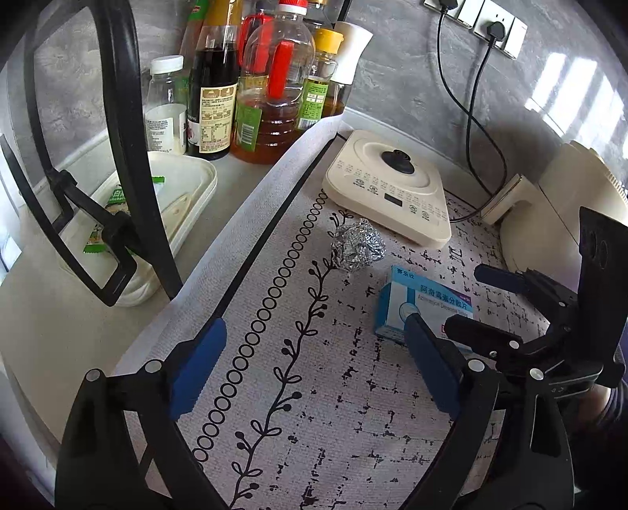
distance camera the green packet located at (118,195)
Answer: 16.1 centimetres
distance camera the crumpled foil ball located at (358,251)
Answer: 20.0 centimetres
distance camera the spot at pixel (209,225)
Answer: 21.5 centimetres
distance camera the black rack located at (130,157)
Answer: 5.7 centimetres
distance camera the spot at pixel (337,399)
Answer: 14.9 centimetres
distance camera the spot at pixel (345,139)
Answer: 39.6 centimetres
Would the spot at pixel (156,244) be more than 20 centimetres from the camera in this shot?
Answer: no
